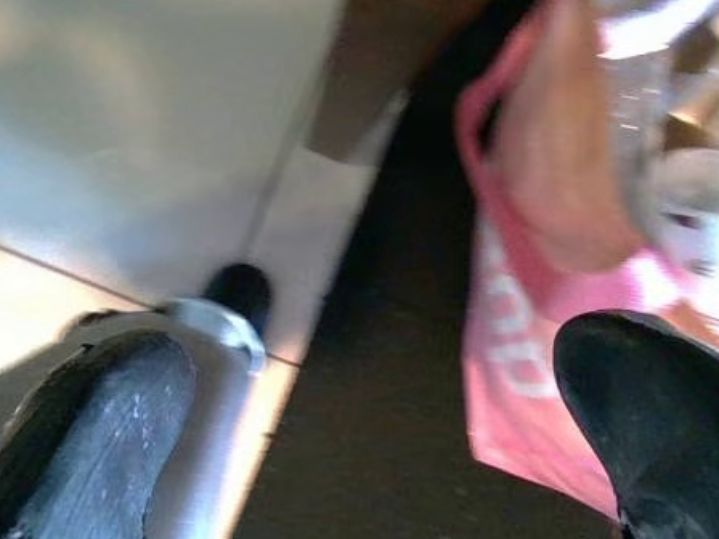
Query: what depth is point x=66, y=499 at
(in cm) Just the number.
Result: 6.3
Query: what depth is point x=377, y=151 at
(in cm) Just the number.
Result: 61.1
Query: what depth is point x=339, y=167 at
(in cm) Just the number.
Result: 61.2
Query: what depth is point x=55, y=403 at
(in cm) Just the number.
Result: 6.9
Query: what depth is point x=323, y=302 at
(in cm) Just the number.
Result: 60.7
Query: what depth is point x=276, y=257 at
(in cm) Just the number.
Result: 60.2
